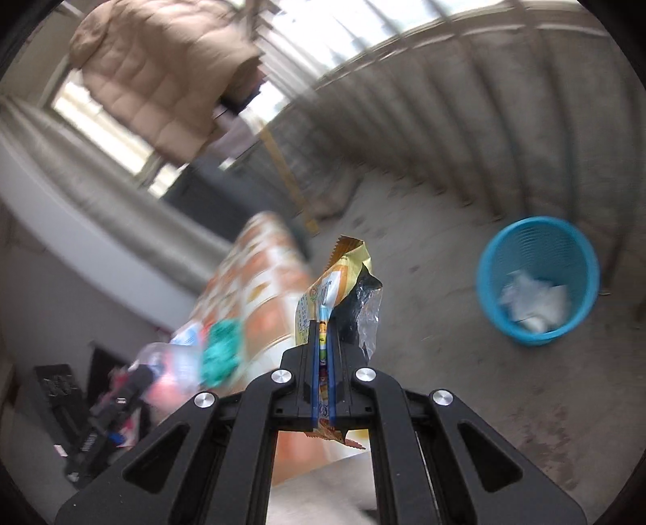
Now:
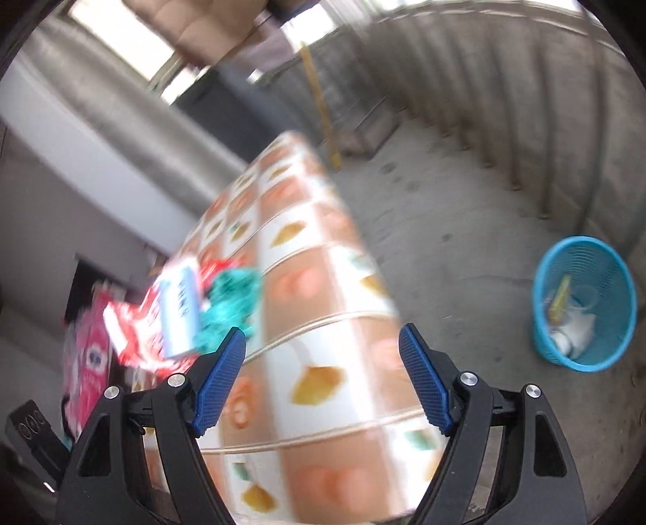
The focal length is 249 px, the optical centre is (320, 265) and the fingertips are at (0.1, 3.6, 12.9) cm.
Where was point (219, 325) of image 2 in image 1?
[215, 358]
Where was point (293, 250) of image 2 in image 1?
[260, 302]
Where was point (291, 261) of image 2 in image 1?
[259, 309]
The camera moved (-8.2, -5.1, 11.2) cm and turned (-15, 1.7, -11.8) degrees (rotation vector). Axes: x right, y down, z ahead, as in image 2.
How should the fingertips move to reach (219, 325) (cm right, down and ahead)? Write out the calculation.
In image 1: (215, 358)
Lens distortion: too large to triangulate
Depth by eye: about 24.3 cm
Right of the camera: about -10.7 cm
Down from the camera: about 6.3 cm
From the fingertips = (right, down, depth) - fingertips = (-10.7, 6.3, 24.3) - (0.1, 3.6, 12.9) = (-10.8, 2.7, 11.4) cm
Between the fingers? no
